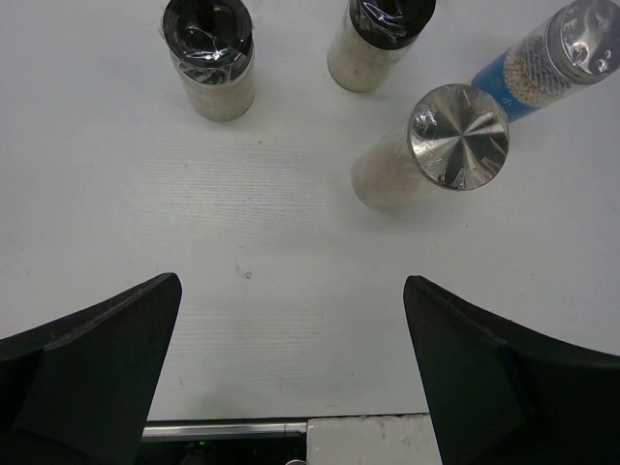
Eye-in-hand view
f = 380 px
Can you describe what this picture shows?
A gripper with two dark fingers is above a white surface, with several small lidded containers standing near the far side.
Straight-line distance, the silver lid at pixel x=441, y=145 to the white table at pixel x=292, y=223?
Roughly 174 millimeters in a straight line.
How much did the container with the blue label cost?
The photo can't tell me that.
How much distance separates the camera from the silver lid at pixel x=441, y=145?
Roughly 230 millimeters.
What's the distance to the spot at pixel x=105, y=60 from the camera position?
The camera is 350 millimeters from the spot at pixel x=105, y=60.
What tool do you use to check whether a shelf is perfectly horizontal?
A spirit level.
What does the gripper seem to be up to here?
It may be about to pick up or move one of the containers, though it isn't holding anything yet.
Which is closer: the blue-labelled jar at pixel x=552, y=53, the white table at pixel x=292, y=223?
The blue-labelled jar, by the look of it.
